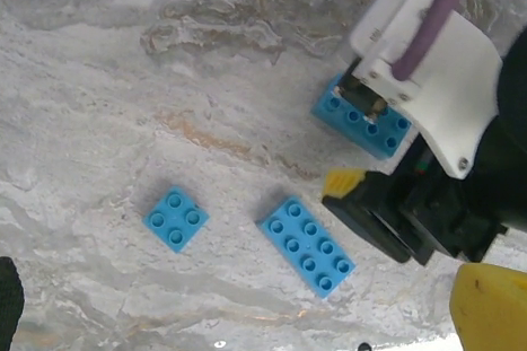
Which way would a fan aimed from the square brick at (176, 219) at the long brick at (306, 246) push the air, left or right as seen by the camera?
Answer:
right
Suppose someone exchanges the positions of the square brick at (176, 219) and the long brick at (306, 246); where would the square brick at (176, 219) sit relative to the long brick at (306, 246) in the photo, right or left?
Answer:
right
